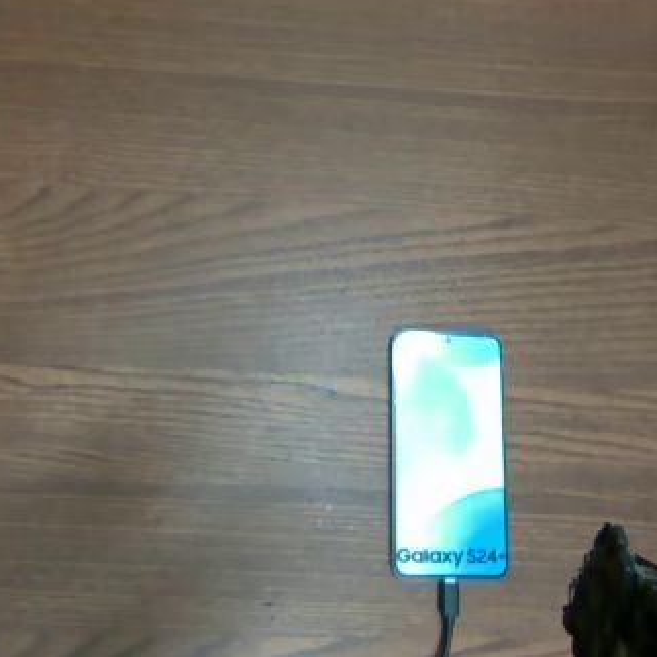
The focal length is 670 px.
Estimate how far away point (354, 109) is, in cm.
47.7
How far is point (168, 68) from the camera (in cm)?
46.9
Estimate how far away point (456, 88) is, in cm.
48.7
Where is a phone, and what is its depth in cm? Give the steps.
Position in the image: (445, 364)
Endpoints: (448, 331), (451, 575)
Span in the image = sqrt((451 - 448)^2 + (575 - 331)^2) = 244 px
Real span ≈ 15.9 cm
Distance from the camera = focal length * real span / span in the image = 670 * 15.9 / 244 = 43.7 cm
